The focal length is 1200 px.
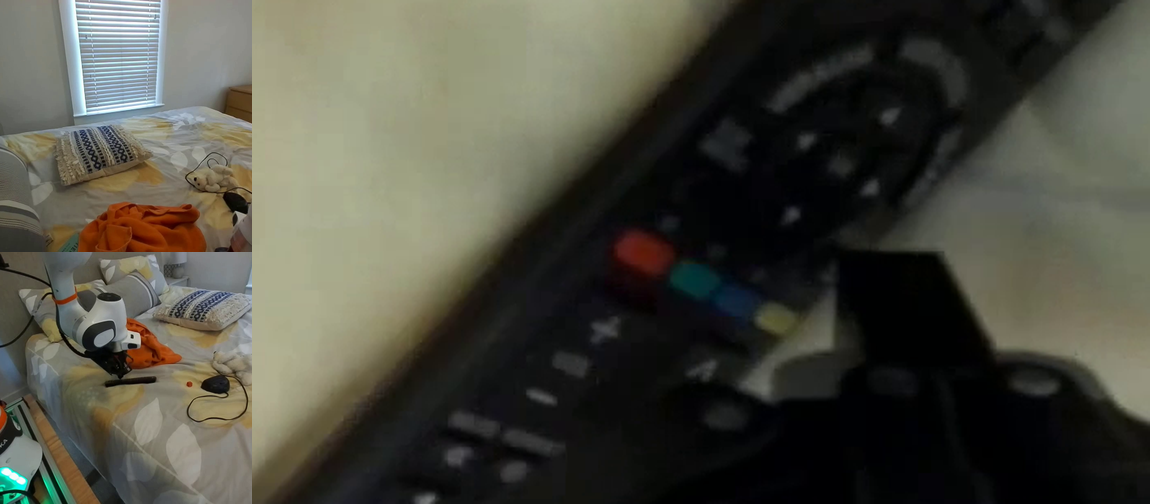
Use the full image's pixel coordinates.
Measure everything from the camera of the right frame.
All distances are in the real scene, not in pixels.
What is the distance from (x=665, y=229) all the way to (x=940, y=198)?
0.143ft

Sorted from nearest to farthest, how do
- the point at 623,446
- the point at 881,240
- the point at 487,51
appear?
the point at 623,446
the point at 487,51
the point at 881,240

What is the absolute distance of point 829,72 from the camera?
0.468ft

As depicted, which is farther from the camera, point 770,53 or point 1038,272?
point 1038,272

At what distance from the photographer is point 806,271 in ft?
0.525

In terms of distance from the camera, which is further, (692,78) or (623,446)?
(692,78)

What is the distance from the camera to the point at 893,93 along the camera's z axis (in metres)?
0.146

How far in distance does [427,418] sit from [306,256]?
0.026 meters

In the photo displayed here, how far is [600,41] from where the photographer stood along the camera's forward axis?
0.466ft

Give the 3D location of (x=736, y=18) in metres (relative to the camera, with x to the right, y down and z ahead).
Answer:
(0.004, -0.028, 0.143)

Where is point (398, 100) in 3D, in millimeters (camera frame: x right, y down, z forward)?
(-36, -18, 141)

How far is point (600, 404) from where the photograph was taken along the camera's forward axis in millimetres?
161

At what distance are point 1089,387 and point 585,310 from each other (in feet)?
0.201

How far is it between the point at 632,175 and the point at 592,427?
0.122ft

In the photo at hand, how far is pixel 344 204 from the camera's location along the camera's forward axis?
0.478 feet

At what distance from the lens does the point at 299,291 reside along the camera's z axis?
15.0cm

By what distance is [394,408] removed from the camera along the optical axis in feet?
0.511
